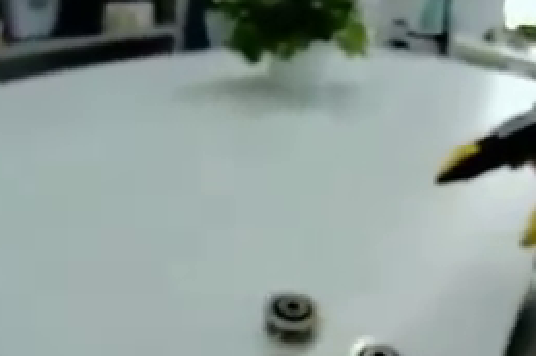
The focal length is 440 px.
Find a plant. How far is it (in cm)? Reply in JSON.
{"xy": [282, 7], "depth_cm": 88.4}
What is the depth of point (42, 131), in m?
0.68
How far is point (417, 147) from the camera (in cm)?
72.6
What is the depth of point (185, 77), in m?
1.09
